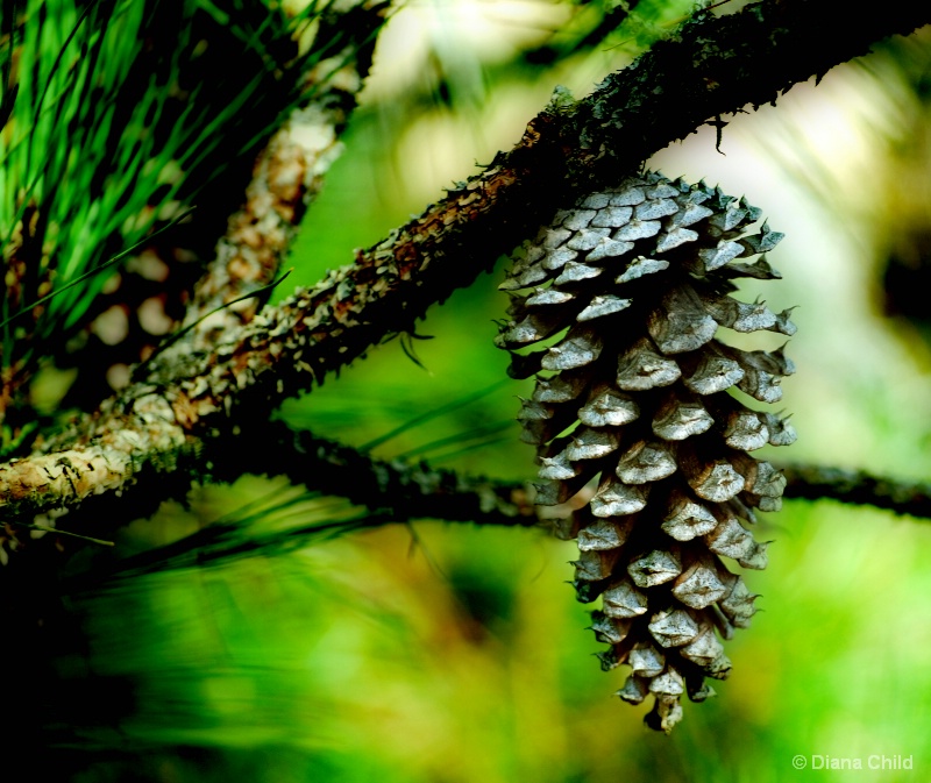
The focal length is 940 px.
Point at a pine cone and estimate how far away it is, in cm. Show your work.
Position in the image: (654, 419)
Opposite edges: (635, 182), (673, 721)
Apparent size = √((673 − 635)² + (721 − 182)²) = 540 px
Actual size ≈ 11.0 cm
Depth = focal length × actual size / apparent size = 940 × 11.0 / 540 = 19.1 cm
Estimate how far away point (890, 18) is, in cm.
15.5
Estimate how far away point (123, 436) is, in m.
0.201
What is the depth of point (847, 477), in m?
0.259
